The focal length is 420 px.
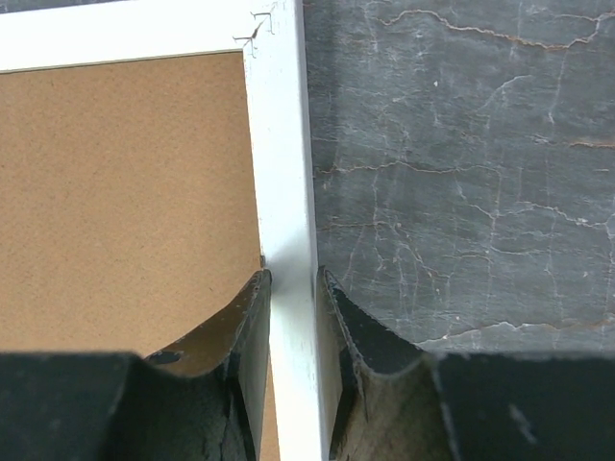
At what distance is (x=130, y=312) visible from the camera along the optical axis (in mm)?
169

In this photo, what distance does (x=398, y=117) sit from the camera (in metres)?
0.16

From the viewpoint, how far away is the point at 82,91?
0.490 feet

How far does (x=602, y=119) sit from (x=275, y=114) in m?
0.12

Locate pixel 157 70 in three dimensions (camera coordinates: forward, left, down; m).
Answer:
(0.145, 0.053, -0.057)

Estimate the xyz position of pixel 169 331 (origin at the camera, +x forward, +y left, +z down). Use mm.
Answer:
(171, 57, 42)

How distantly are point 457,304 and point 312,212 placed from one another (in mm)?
74

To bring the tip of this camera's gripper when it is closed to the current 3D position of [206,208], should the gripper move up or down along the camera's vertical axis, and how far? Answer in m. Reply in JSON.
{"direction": "up", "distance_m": 0.026}

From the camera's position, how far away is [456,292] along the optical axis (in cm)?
17.3

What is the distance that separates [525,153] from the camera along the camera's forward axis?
0.511ft

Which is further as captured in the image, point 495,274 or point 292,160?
point 495,274

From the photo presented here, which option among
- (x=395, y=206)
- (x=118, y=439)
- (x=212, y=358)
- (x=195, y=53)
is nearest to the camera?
(x=118, y=439)

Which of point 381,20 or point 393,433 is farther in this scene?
point 381,20

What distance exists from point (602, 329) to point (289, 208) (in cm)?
13.7

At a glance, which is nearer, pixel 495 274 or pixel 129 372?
pixel 129 372

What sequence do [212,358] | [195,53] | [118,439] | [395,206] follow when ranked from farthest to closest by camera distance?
[395,206] > [195,53] > [212,358] > [118,439]

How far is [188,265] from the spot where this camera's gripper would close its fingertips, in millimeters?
44

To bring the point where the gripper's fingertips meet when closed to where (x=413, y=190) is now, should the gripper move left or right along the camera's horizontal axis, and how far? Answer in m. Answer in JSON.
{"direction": "right", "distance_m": 0.047}

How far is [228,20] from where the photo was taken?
13.5 cm

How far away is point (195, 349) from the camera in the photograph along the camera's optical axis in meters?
0.08

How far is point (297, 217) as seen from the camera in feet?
0.49

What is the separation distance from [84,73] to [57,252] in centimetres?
7.1

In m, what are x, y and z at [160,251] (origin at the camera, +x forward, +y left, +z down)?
(0.162, 0.058, 0.008)

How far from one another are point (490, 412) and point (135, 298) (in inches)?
6.33

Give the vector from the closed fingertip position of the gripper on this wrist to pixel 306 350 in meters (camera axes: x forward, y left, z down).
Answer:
(0.011, -0.005, 0.029)

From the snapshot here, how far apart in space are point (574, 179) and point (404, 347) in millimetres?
118

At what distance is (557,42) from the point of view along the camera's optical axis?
0.14 meters
